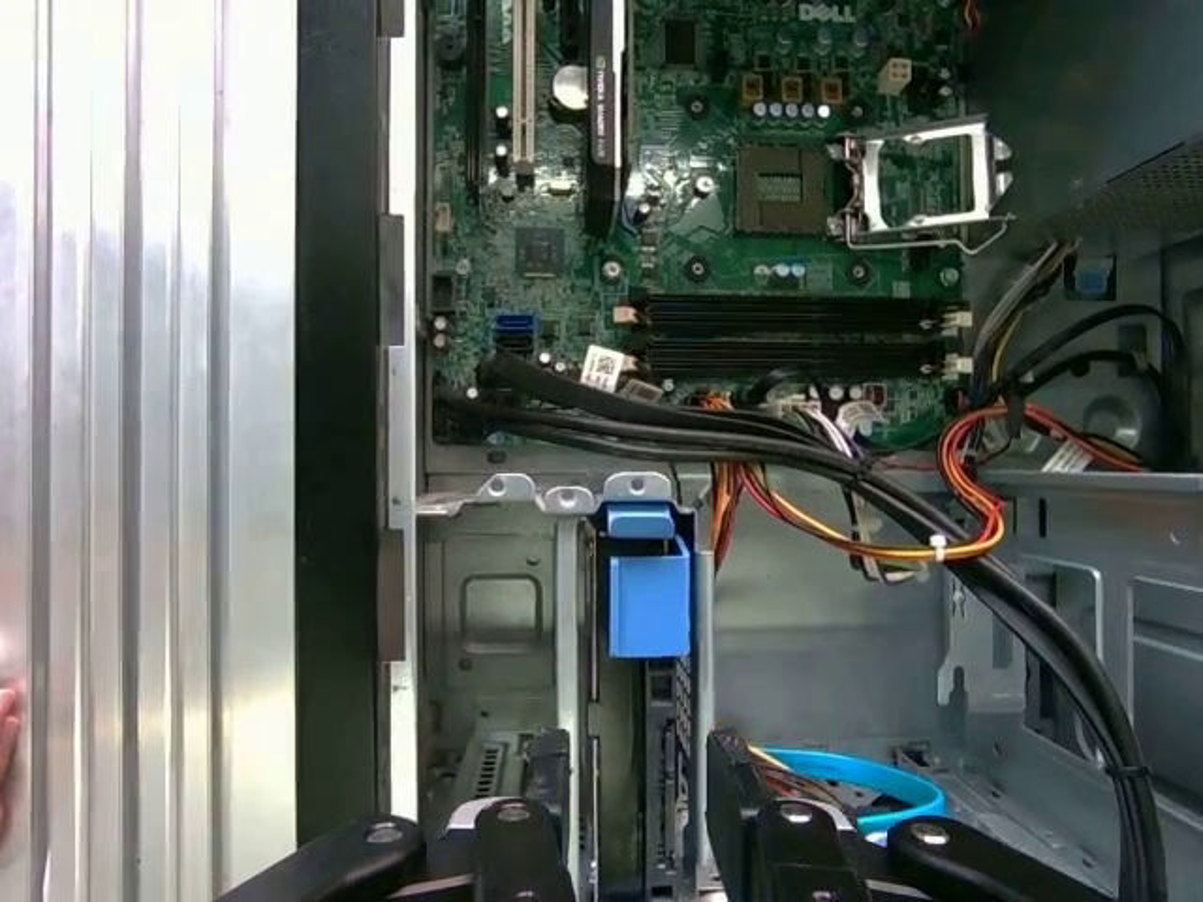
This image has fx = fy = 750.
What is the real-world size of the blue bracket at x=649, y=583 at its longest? 40 millimeters
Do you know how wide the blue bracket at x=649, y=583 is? 21 millimeters
